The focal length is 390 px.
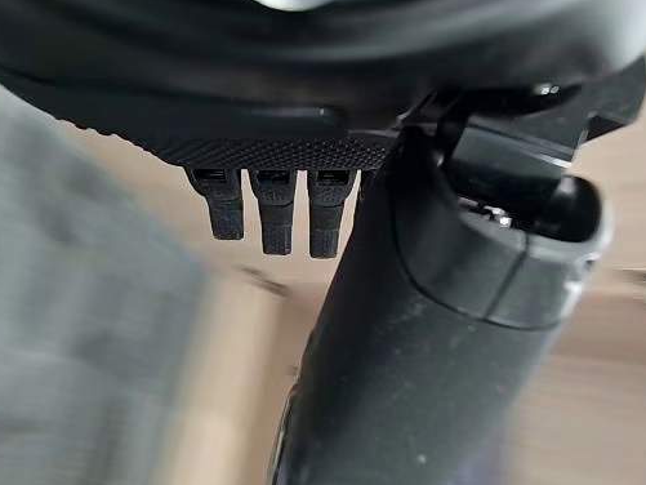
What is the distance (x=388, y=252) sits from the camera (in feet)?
0.202

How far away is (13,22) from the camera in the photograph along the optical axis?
4.6 centimetres

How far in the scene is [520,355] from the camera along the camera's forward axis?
0.061 m

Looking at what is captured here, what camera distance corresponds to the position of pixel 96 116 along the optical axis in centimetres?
6.0

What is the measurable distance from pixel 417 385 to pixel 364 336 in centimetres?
1.2

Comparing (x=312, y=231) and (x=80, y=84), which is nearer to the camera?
(x=80, y=84)

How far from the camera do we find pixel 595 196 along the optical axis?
5.9 centimetres

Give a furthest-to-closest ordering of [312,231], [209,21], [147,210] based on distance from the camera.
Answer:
1. [147,210]
2. [312,231]
3. [209,21]

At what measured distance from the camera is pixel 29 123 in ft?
1.877

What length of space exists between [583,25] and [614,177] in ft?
0.901

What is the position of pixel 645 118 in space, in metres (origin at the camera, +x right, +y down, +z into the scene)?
(0.183, -0.071, 0.227)

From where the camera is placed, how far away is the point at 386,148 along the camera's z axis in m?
0.083

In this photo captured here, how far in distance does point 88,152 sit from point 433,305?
62.6cm

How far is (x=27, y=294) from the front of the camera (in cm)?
57.9

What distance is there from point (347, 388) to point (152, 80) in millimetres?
60

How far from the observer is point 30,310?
583 millimetres

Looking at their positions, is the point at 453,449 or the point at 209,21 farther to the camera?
the point at 453,449

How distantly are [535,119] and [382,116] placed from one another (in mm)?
21

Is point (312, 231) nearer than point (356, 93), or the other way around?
point (356, 93)

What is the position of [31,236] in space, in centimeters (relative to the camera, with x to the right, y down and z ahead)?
(-43.9, -0.9, 58.1)

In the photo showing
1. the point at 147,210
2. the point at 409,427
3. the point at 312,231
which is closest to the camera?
the point at 409,427

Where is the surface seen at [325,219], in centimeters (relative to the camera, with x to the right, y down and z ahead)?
(0.1, -0.9, 15.3)
